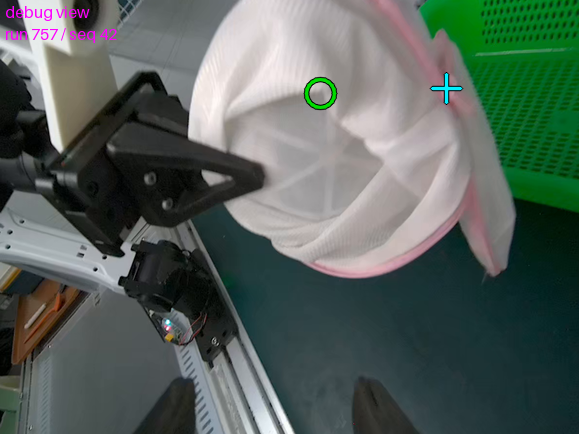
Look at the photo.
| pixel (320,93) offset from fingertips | right by 0.8 inches; up by 2.6 inches; forward by 3.3 inches |
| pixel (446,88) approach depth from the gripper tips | 3.6 inches |
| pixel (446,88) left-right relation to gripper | right |
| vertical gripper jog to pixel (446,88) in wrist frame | up by 2.7 inches |
